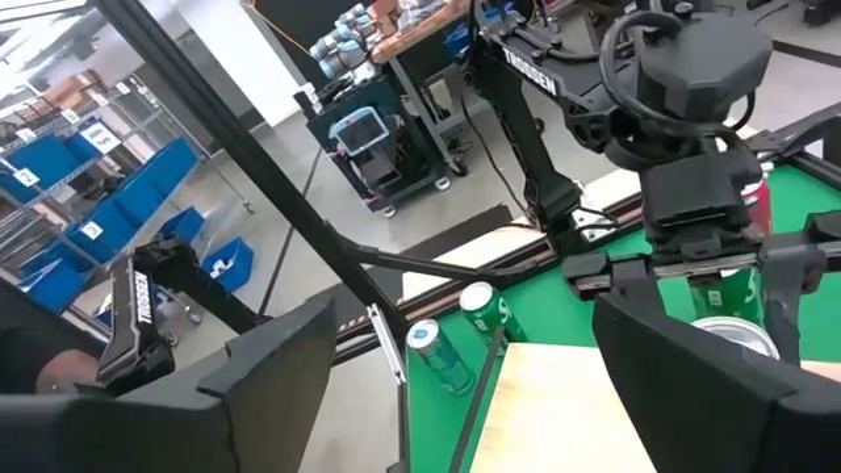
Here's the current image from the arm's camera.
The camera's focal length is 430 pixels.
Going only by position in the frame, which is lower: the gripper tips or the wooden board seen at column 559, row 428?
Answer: In the frame, the wooden board seen at column 559, row 428 appears lower than the gripper tips.
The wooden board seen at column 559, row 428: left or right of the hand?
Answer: For the wooden board seen at column 559, row 428, it's right.
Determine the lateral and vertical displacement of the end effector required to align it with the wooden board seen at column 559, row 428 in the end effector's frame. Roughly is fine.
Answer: Move 5 in right and 11 in down.
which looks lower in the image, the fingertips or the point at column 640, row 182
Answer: The fingertips are lower in the image.
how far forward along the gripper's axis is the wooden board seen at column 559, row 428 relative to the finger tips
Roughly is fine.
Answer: About 9 in, forward only.
